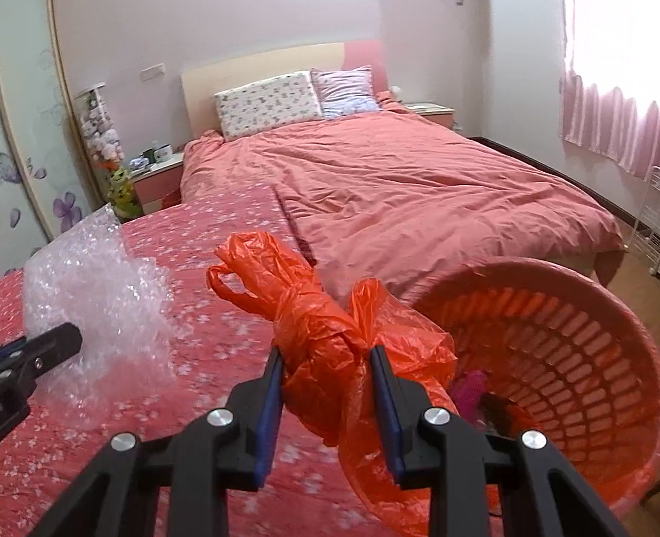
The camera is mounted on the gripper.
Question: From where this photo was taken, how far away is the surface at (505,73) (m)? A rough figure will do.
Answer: 2.22 m.

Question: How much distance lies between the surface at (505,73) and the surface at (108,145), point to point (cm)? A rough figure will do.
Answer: 323 cm.

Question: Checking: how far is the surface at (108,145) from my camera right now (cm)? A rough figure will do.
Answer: 177 cm.

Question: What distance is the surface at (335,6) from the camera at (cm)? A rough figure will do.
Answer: 188 cm.

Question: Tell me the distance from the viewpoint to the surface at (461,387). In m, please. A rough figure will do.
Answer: 0.37 m.

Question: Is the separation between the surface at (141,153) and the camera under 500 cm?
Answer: Yes.

